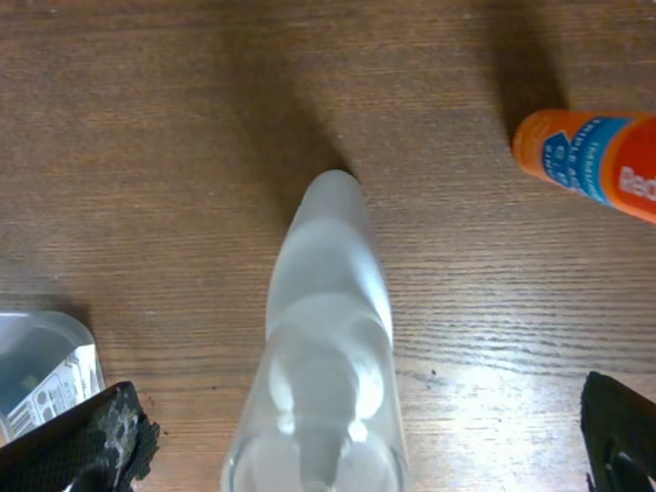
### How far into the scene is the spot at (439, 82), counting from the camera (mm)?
about 180 millimetres

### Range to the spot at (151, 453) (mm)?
about 233 millimetres

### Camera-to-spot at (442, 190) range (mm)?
about 194 millimetres

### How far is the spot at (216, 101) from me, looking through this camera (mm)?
about 186 millimetres

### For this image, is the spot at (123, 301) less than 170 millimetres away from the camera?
no

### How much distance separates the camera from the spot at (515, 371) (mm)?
about 221 millimetres

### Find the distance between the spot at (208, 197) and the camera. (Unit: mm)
about 199 millimetres

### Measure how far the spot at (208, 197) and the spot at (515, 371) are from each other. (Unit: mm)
about 172 millimetres

